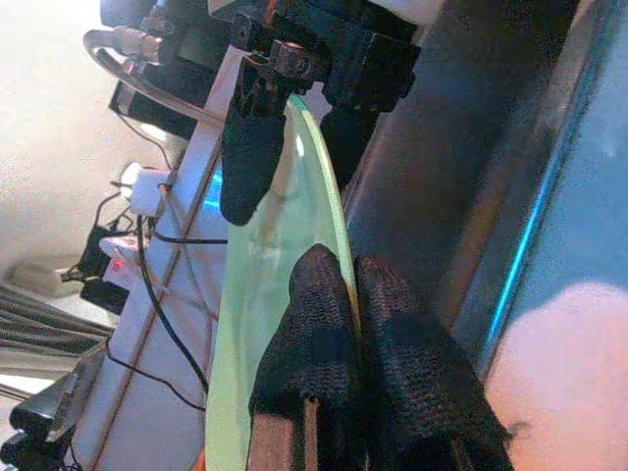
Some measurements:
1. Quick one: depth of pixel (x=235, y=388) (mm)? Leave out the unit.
222
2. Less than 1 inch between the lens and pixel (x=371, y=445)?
No
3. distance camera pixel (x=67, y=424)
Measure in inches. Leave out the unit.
20.7
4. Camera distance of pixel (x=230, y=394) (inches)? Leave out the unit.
8.9
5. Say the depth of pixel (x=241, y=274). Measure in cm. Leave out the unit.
22.8
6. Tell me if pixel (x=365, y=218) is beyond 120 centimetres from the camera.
No
